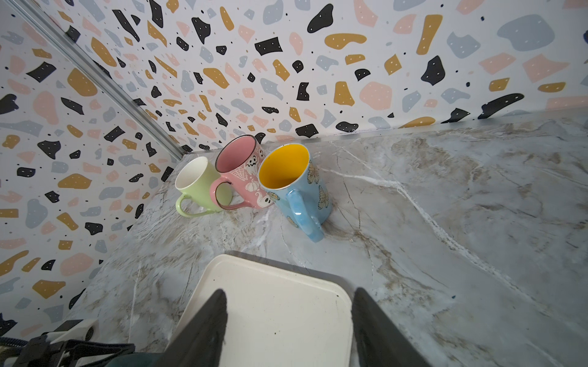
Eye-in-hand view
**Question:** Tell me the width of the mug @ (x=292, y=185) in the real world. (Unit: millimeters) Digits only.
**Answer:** 76

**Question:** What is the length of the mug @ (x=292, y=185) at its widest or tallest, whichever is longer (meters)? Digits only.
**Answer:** 0.146

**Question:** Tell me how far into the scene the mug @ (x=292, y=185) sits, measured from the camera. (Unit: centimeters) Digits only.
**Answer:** 26.9

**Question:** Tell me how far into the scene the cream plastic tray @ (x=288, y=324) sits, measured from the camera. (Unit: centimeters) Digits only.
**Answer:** 27.6

